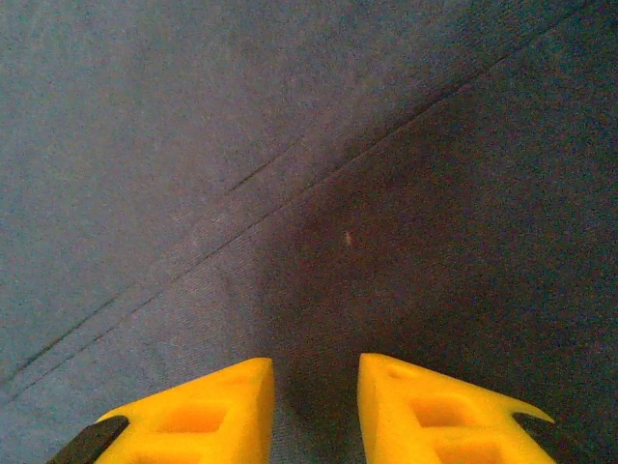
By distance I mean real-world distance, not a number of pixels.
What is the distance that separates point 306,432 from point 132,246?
8.8cm

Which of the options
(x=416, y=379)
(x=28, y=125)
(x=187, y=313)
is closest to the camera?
(x=416, y=379)

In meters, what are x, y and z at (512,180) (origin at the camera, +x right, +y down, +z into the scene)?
(0.044, -0.012, 0.081)

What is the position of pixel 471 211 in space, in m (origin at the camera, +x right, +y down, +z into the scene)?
(0.036, -0.006, 0.085)

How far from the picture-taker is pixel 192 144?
5.00 inches

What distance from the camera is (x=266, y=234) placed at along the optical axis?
0.11 metres

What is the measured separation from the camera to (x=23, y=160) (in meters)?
0.18

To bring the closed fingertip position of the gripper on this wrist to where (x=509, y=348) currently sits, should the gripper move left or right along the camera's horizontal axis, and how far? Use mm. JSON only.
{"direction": "right", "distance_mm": 41}

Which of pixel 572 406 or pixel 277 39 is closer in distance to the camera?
pixel 572 406

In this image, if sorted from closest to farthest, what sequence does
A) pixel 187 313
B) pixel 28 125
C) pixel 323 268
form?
pixel 323 268, pixel 187 313, pixel 28 125

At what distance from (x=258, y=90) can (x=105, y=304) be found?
0.10m

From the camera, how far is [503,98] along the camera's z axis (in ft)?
0.27

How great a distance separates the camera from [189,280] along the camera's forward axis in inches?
4.90

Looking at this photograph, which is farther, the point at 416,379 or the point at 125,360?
the point at 125,360

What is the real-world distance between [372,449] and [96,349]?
4.59 inches

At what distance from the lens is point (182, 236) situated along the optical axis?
127mm

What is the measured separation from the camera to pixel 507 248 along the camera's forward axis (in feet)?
0.27

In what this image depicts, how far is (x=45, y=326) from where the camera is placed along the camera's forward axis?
0.16 meters

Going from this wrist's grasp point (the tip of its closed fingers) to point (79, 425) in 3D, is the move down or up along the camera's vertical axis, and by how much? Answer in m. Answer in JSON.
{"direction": "down", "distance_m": 0.041}

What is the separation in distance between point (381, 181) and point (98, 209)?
0.380 feet

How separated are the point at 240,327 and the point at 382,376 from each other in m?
0.05

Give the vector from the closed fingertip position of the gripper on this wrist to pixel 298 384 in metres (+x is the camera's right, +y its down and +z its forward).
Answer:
(-0.005, 0.006, 0.011)

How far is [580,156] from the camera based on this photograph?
76 mm

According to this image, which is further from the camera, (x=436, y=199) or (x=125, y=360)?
(x=125, y=360)

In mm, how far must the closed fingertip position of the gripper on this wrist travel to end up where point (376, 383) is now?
22

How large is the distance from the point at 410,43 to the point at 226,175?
0.209ft

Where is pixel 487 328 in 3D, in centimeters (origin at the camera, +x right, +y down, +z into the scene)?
(3.9, 2.0, 8.3)
